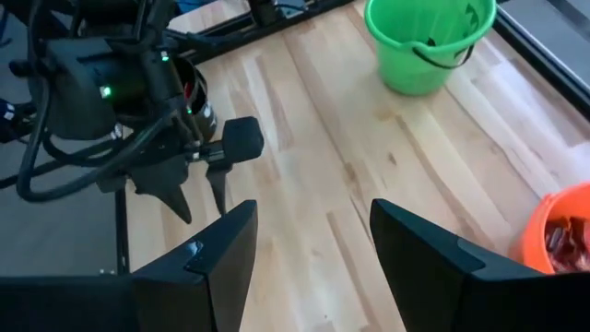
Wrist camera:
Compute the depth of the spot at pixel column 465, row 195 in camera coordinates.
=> 419 mm, roughly.
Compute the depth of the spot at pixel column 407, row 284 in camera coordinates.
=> 81 mm, roughly.
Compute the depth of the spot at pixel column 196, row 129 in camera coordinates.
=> 328 mm, roughly.
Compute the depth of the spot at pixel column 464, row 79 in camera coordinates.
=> 499 mm, roughly.
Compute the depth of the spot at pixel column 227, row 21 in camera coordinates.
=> 656 mm, roughly.
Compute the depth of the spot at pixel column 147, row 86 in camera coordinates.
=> 277 mm, roughly.
